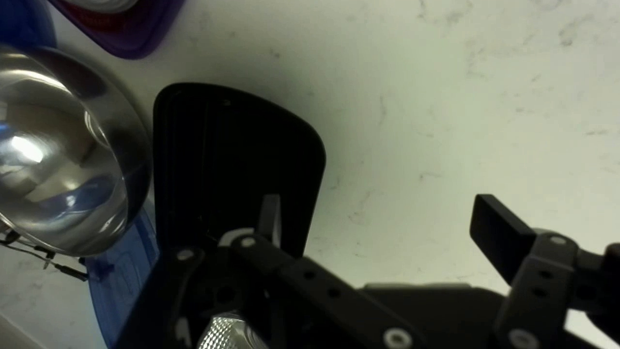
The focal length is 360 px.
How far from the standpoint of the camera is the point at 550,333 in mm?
70

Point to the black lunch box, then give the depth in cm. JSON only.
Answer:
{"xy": [238, 155], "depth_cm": 34.7}

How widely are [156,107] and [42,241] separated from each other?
18.9 cm

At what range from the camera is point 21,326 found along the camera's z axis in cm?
64.7

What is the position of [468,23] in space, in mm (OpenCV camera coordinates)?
(108, -106, 247)

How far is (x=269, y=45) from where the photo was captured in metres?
0.30

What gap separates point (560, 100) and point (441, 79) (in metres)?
0.08

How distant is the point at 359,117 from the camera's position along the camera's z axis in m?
0.30

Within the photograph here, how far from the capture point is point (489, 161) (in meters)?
0.28

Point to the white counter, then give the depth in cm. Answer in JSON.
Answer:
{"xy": [411, 121], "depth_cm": 28.8}

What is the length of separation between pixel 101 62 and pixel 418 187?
0.33m

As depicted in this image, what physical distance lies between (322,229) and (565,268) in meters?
0.28

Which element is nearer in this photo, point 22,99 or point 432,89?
point 432,89

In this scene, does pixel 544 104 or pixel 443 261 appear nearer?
pixel 544 104

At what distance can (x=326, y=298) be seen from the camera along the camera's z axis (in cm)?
8.3

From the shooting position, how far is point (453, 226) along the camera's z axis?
316mm

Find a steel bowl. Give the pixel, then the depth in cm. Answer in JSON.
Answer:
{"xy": [68, 155], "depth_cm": 35.3}

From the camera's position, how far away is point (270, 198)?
0.15 metres

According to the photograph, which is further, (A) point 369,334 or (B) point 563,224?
(B) point 563,224

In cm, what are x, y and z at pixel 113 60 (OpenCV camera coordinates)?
(-19.4, -11.2, 34.7)
